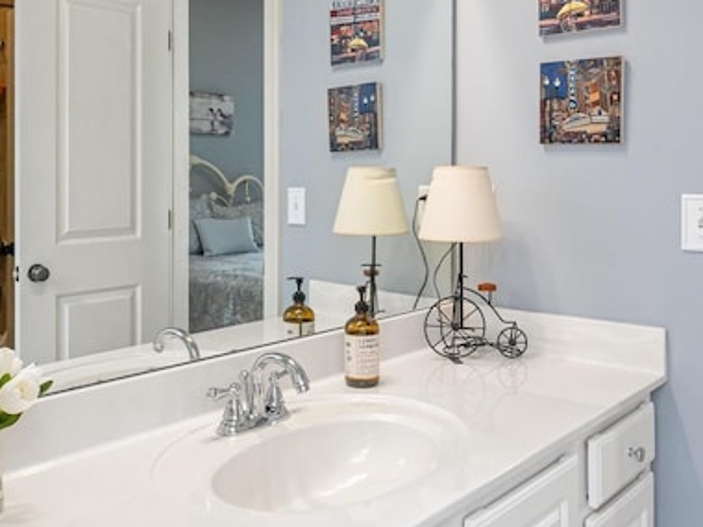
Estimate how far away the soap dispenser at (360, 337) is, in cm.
164.3
